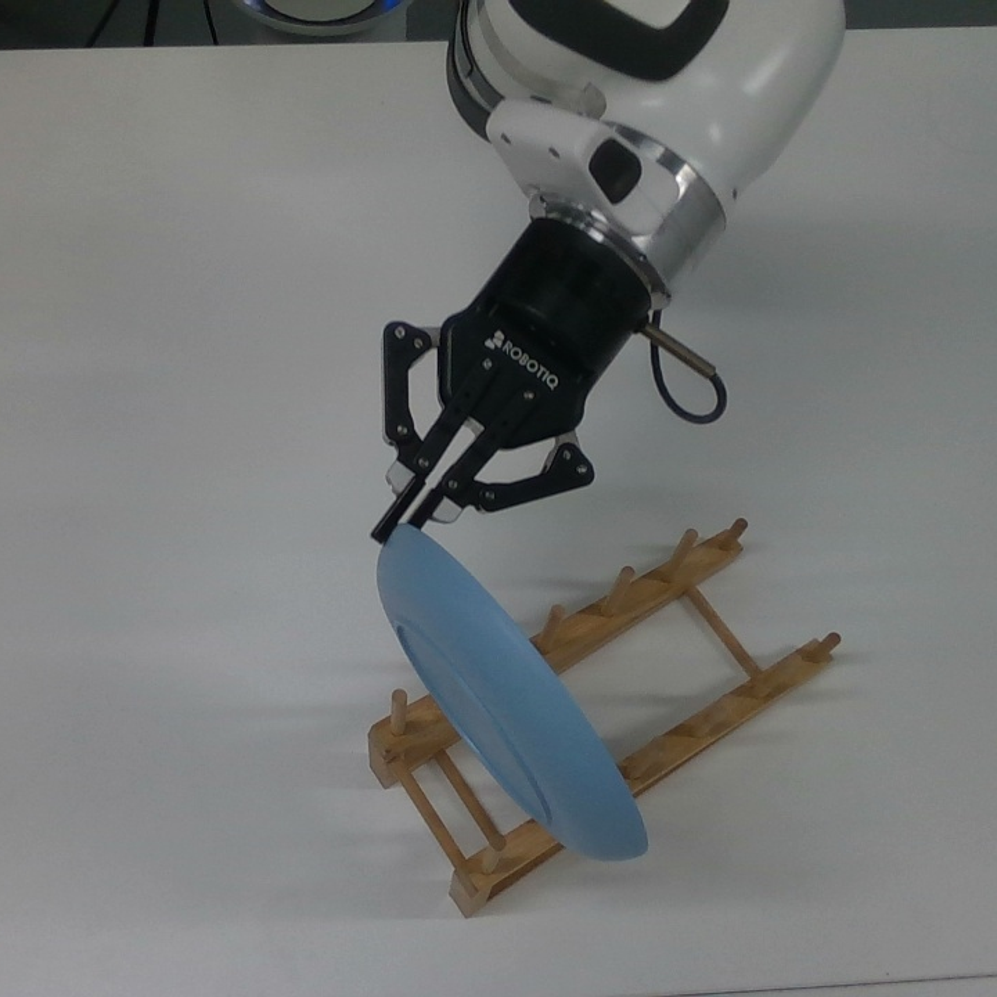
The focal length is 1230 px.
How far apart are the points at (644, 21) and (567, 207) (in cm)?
9.1
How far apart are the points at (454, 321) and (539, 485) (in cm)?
9.0
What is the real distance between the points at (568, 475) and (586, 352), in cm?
6.1
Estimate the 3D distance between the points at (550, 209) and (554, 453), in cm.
12.3
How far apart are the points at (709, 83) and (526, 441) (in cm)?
19.2
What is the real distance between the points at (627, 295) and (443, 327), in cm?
9.1
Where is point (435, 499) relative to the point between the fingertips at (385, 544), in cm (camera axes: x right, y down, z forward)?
2.4, -2.2, -0.7
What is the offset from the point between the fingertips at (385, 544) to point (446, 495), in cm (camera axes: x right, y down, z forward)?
3.0, -2.4, -0.2
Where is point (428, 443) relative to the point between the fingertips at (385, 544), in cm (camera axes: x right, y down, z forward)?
2.1, -4.9, -0.7
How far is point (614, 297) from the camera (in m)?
0.592
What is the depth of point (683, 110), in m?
0.594
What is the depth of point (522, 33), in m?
0.598
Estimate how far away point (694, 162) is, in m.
0.591
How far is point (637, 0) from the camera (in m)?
0.575
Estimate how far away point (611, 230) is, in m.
0.595
